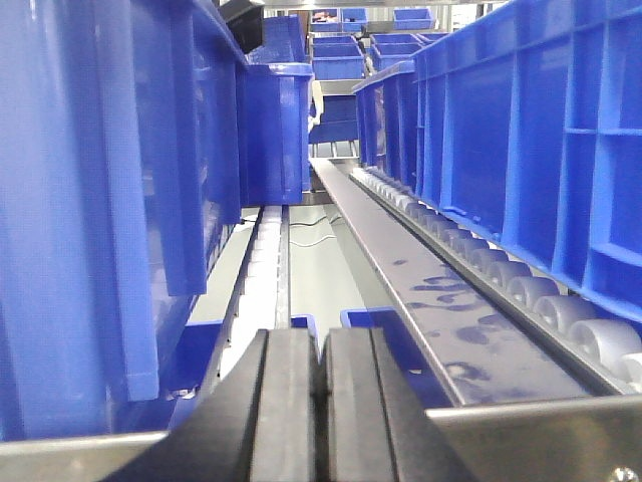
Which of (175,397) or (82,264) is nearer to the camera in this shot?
(82,264)

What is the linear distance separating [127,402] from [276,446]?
0.387 feet

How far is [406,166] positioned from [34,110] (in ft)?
1.611

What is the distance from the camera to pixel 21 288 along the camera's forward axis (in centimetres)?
16.0

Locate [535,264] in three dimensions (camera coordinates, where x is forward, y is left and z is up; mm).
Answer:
(297, -135, -28)

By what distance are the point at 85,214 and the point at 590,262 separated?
0.748 ft

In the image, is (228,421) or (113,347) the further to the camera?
(113,347)

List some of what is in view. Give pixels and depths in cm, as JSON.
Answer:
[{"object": "tall blue crate wall", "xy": [91, 201], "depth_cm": 16.4}, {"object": "flat grey metal channel", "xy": [441, 321], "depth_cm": 25.4}]

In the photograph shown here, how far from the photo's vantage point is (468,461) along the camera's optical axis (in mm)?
182

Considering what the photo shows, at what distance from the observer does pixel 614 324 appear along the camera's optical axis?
0.245m

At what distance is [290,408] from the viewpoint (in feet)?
0.269

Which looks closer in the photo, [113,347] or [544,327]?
[113,347]

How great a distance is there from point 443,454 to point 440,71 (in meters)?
0.443

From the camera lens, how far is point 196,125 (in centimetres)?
26.4

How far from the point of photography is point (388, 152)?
701 mm

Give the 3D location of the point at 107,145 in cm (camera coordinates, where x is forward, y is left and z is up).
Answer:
(16.3, 6.5, 2.4)

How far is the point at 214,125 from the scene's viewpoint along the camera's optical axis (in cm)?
38.3

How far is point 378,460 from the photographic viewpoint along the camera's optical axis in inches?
2.71
